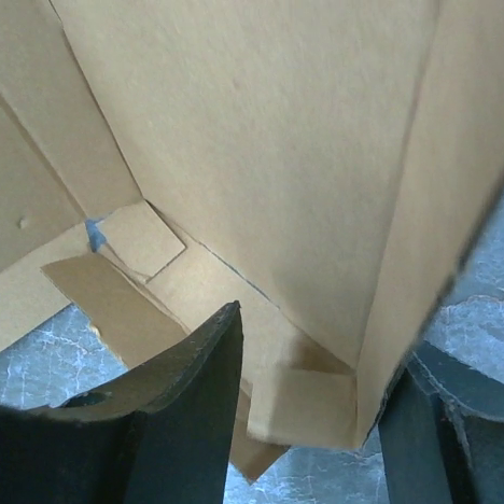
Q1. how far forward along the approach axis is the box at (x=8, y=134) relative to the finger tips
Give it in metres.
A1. Roughly 0.052 m

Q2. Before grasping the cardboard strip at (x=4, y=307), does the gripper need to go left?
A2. Yep

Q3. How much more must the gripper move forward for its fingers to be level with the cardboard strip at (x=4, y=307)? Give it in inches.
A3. Roughly 1.2 in

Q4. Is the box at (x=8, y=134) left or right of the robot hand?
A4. Left

